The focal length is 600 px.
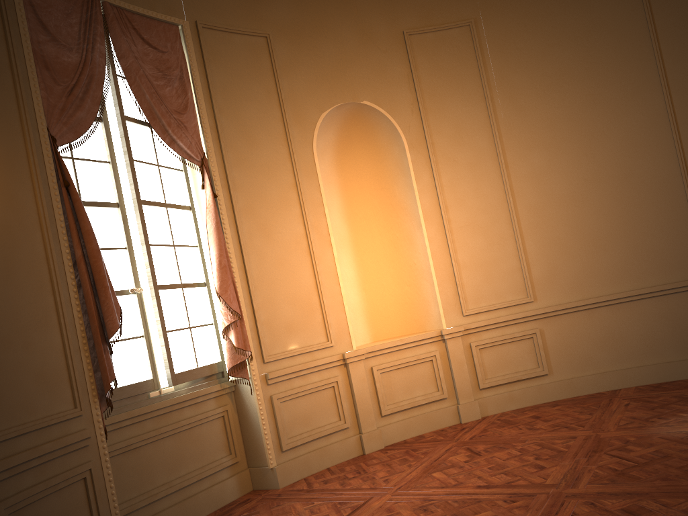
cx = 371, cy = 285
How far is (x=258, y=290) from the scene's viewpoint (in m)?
4.81

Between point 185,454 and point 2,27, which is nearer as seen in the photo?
point 2,27

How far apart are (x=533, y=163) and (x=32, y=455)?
4.76 metres

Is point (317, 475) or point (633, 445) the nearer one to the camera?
point (633, 445)

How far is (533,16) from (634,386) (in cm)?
368

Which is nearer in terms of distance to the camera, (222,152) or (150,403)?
(150,403)

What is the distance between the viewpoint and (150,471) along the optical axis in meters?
4.02

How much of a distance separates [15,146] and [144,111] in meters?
1.17

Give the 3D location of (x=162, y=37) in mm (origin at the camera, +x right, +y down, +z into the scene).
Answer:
(-1604, -1904, 4582)

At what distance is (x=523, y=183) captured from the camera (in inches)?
228

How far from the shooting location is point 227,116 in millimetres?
4879

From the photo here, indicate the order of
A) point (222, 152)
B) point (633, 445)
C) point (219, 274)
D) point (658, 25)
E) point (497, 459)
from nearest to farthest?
point (633, 445) < point (497, 459) < point (219, 274) < point (222, 152) < point (658, 25)

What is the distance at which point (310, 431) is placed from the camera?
4.90 metres

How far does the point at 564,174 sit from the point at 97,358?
4374 mm

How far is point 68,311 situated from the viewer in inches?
135

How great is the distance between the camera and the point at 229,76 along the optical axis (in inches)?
195

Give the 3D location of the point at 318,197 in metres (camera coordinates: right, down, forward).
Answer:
(-0.47, -0.79, 5.30)

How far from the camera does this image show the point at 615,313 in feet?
18.5

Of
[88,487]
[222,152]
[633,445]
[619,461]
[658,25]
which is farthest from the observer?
[658,25]

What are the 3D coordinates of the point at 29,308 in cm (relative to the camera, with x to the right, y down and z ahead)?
(-183, 12, 318)

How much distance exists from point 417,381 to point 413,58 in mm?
3103

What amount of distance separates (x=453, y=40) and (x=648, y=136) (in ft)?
6.72

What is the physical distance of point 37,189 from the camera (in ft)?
11.1
